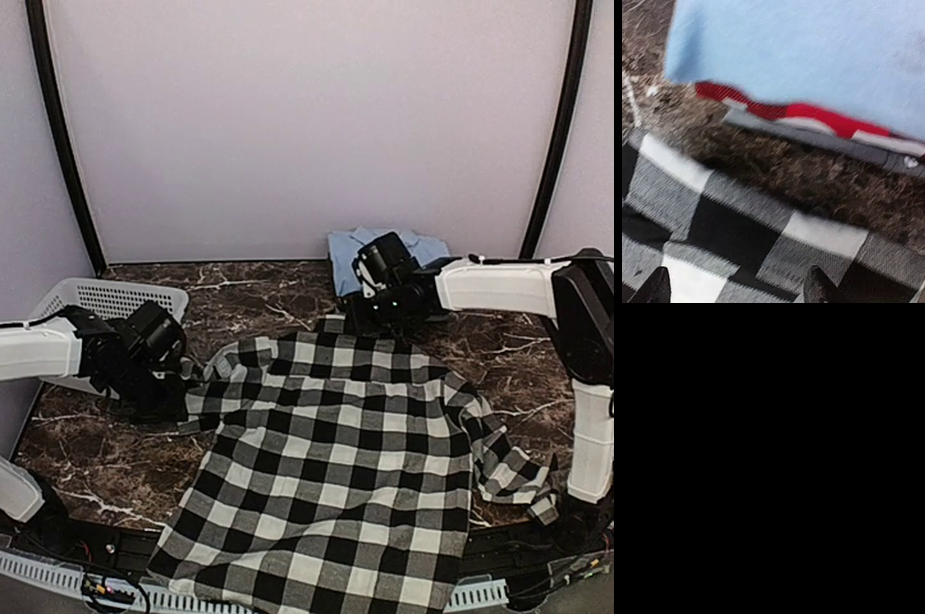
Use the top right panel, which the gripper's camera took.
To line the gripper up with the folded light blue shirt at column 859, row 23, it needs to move 3 centimetres right.
